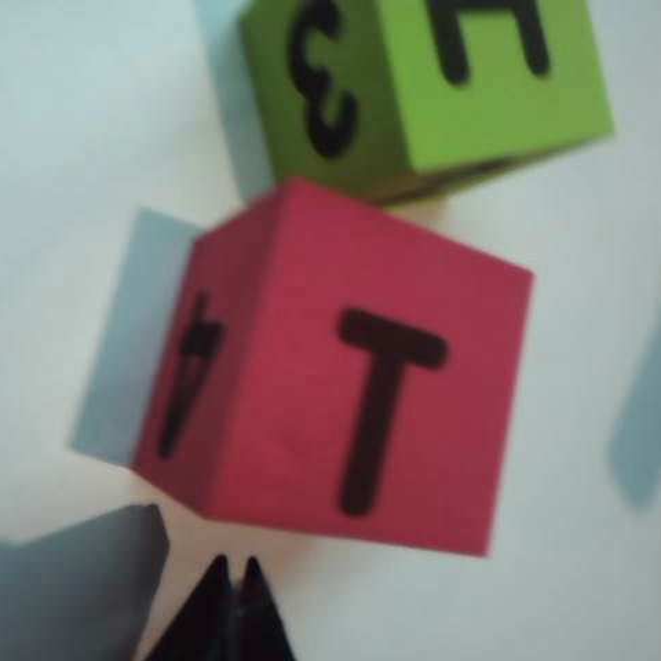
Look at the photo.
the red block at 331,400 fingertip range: 3.2 centimetres
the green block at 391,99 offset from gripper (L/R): 2.5 centimetres right
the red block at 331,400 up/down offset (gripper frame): 2.6 centimetres up
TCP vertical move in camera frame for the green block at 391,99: up
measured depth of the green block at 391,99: 10.4 centimetres
